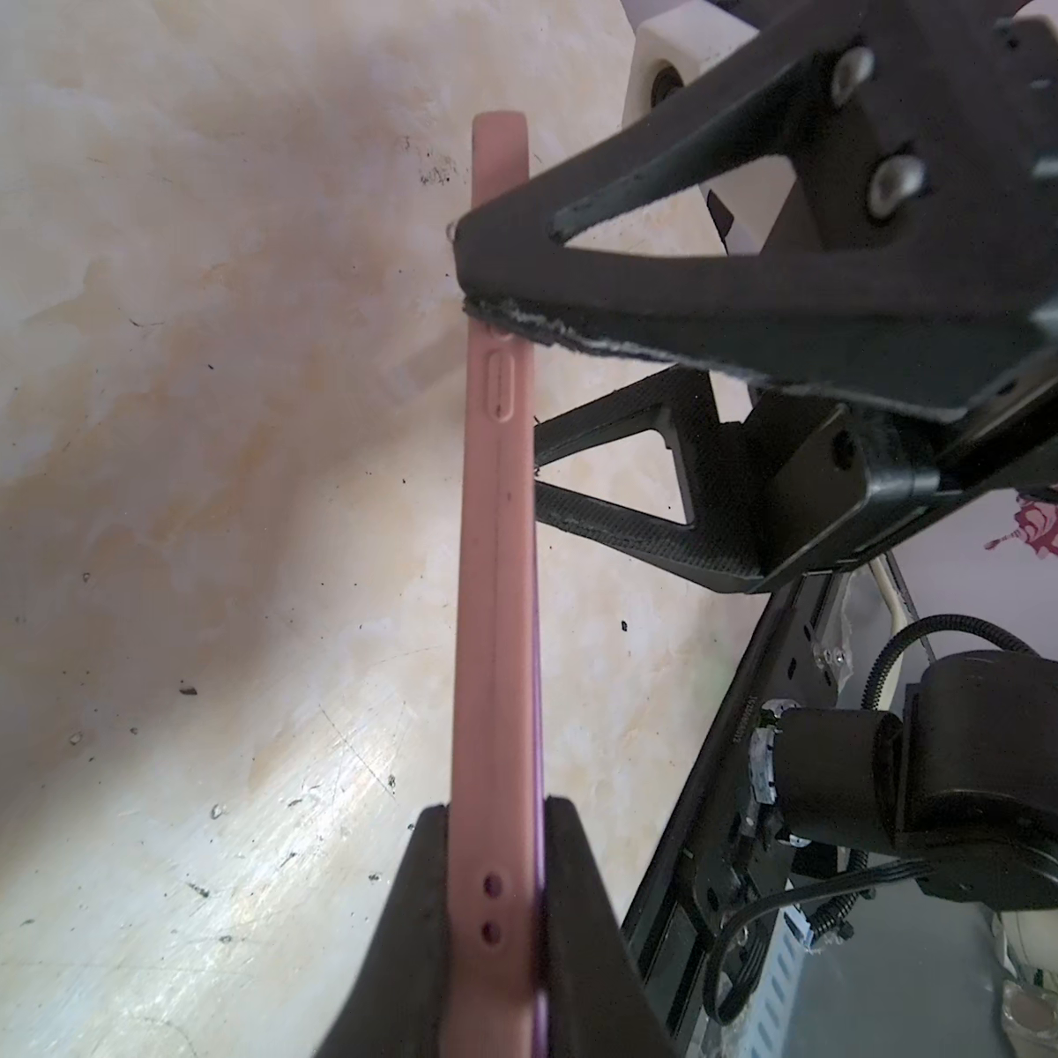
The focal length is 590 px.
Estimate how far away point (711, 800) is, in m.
0.290
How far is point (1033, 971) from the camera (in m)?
0.519
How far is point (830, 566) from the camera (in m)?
0.143
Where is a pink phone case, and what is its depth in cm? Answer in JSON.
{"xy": [494, 857], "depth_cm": 7.1}
